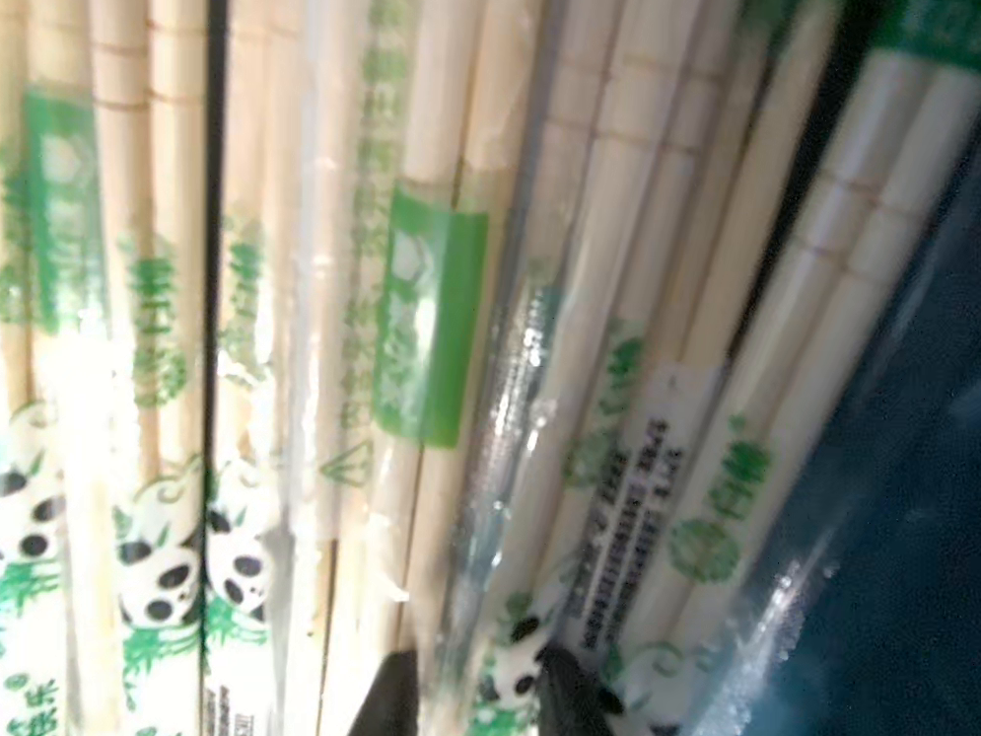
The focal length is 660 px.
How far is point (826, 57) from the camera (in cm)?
6.9
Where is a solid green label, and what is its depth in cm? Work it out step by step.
Location: (435, 253)
Edges: (414, 439), (441, 206)
Size in pixels = √((441 − 414)² + (439 − 206)²) = 235 px
Physical size ≈ 2.7 cm
Depth = focal length × physical size ÷ size in pixels = 660 × 2.7 ÷ 235 = 7.6 cm
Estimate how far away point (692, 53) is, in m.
0.07
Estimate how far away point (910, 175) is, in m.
0.07
